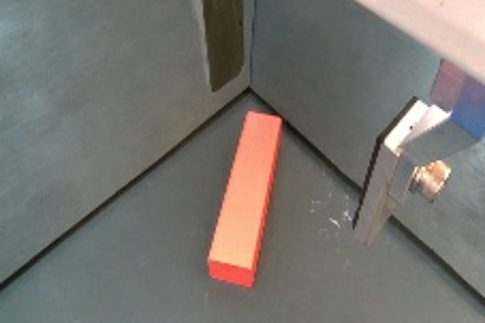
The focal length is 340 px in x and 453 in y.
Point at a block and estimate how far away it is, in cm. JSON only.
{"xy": [233, 253], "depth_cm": 29.5}
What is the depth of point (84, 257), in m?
0.320
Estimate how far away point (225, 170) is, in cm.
37.4
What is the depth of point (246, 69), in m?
0.425
